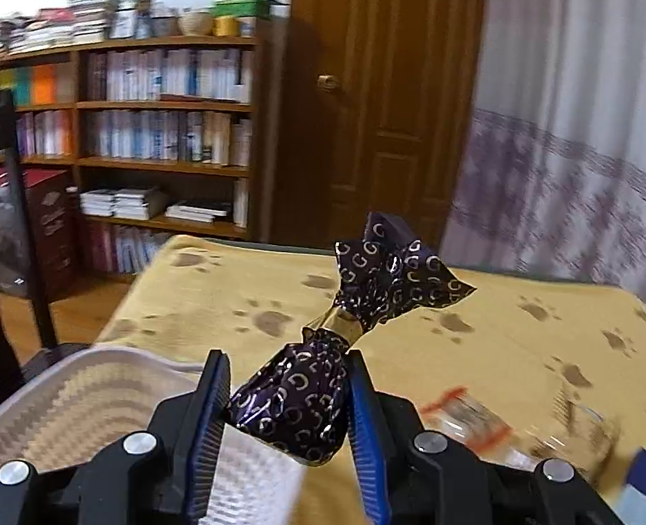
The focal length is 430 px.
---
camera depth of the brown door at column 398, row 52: 162 cm
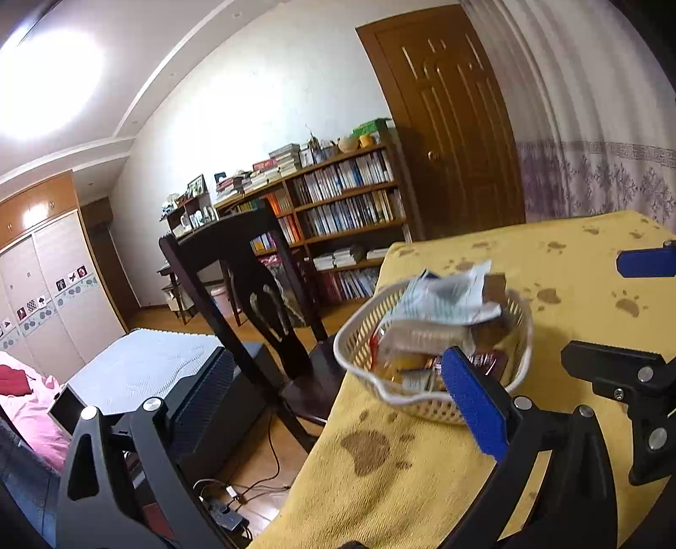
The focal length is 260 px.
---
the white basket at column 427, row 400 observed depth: 15 cm
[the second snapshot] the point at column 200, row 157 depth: 235 cm
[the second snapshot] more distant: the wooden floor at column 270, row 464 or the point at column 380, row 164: the point at column 380, row 164
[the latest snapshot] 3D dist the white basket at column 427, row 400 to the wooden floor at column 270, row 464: 108 cm
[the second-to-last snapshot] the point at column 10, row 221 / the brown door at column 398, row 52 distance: 178 cm
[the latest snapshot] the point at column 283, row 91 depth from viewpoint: 174 cm
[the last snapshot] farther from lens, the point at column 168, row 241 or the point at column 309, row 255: the point at column 309, row 255
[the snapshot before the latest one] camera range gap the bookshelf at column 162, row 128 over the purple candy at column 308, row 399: 154 cm
